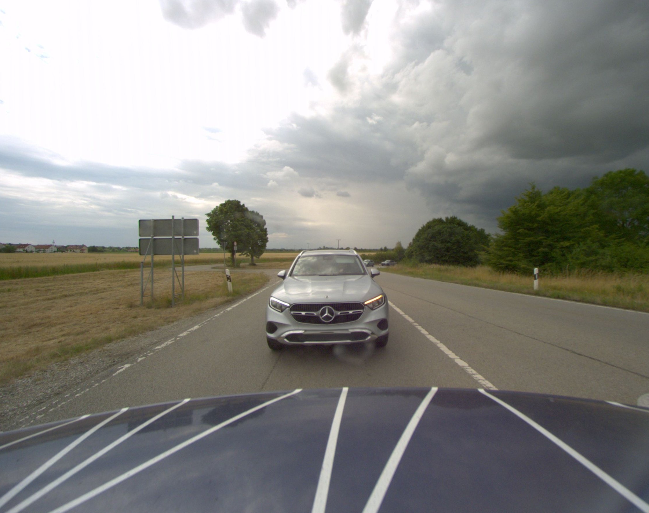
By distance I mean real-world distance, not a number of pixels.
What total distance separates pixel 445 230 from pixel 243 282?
92.7ft

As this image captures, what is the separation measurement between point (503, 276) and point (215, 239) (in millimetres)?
30540

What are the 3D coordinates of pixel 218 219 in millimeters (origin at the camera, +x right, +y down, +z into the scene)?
(-12076, -4235, 31659)

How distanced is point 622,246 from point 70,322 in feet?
96.3

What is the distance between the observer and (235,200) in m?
33.3

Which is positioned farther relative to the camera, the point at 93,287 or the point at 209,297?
the point at 93,287

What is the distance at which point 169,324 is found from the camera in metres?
6.80

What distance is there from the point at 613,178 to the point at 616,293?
51.7ft

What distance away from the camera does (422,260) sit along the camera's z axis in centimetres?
3564

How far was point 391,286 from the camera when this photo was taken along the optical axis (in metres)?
13.2

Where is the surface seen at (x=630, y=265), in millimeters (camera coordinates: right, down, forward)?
(16977, 509, 13251)

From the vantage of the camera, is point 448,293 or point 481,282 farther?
point 481,282

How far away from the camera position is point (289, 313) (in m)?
3.58

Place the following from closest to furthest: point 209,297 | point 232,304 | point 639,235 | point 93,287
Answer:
1. point 232,304
2. point 209,297
3. point 93,287
4. point 639,235

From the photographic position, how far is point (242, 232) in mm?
32727

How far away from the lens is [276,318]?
3866 mm

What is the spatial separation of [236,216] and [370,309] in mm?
32352

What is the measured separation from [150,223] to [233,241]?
76.7ft

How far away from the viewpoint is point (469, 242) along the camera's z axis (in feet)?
113

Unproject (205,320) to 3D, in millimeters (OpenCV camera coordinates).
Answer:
(-3072, 1665, 7190)

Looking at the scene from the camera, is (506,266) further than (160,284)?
Yes

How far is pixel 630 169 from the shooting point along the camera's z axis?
18468mm

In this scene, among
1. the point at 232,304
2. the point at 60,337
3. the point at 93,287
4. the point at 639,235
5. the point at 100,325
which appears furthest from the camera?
the point at 639,235
